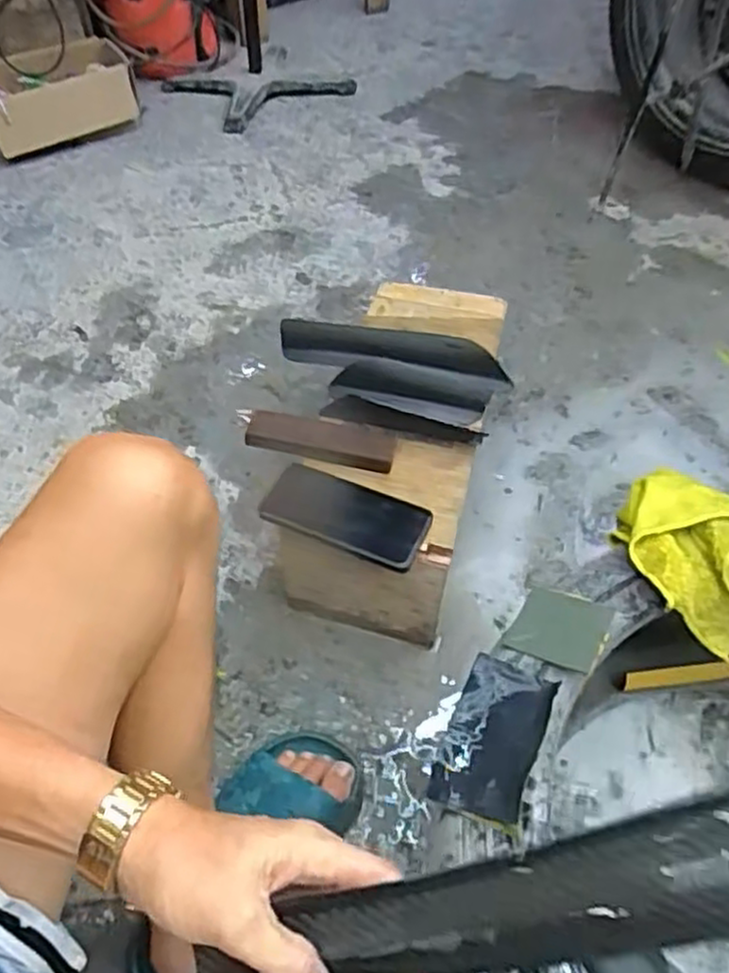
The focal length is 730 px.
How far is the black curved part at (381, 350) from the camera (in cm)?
89.4
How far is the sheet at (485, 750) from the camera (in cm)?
54.3
